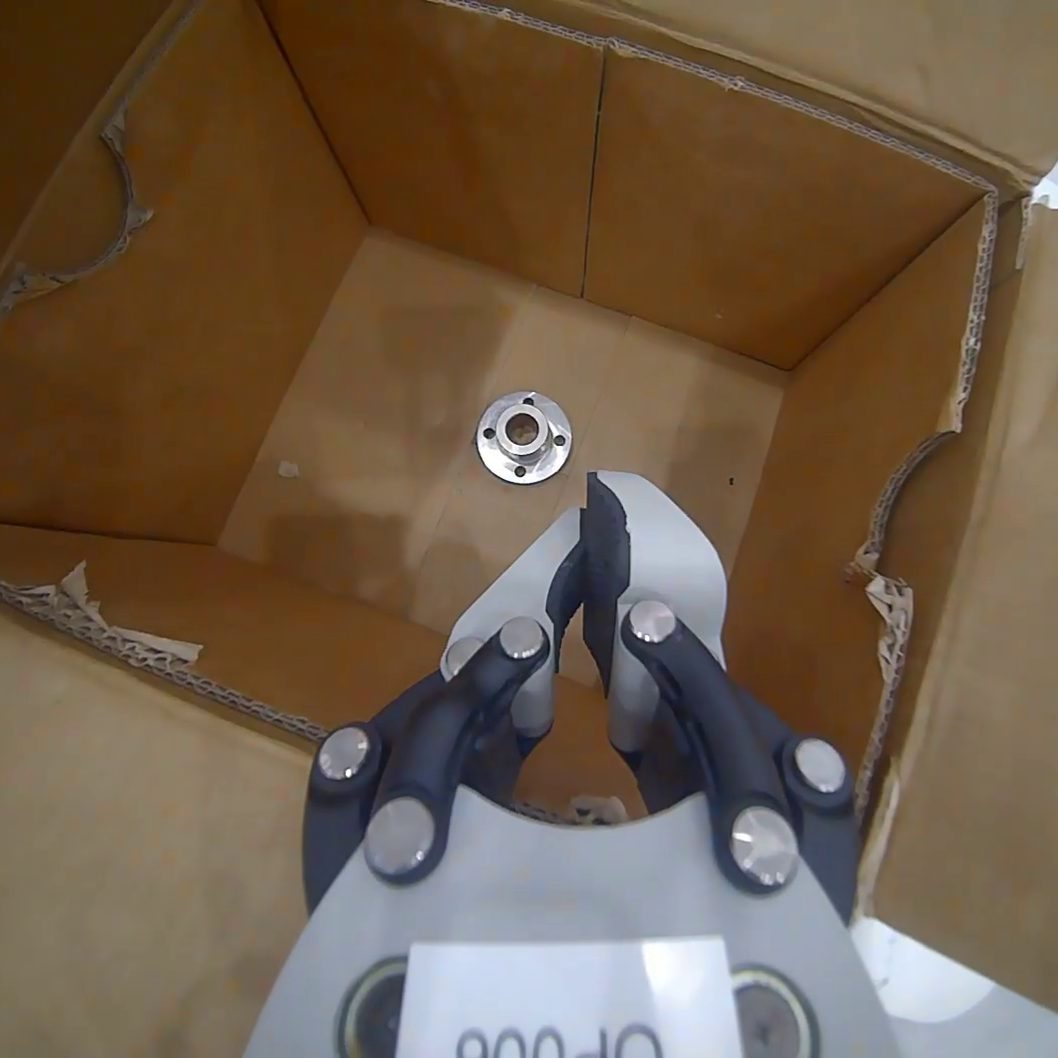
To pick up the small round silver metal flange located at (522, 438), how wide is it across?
Roughly 6 centimeters.
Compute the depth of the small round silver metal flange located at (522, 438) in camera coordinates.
That's 29 centimeters.
